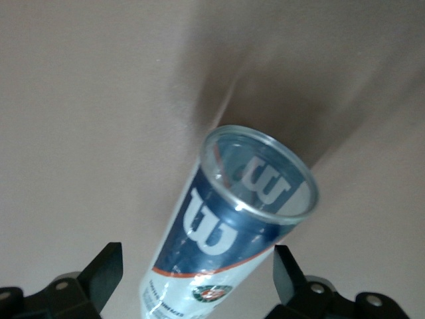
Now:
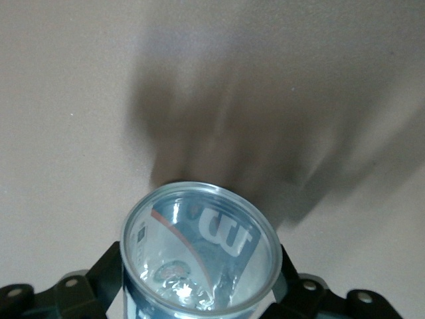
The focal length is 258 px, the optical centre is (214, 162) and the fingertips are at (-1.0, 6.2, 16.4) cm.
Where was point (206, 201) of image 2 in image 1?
[257, 150]
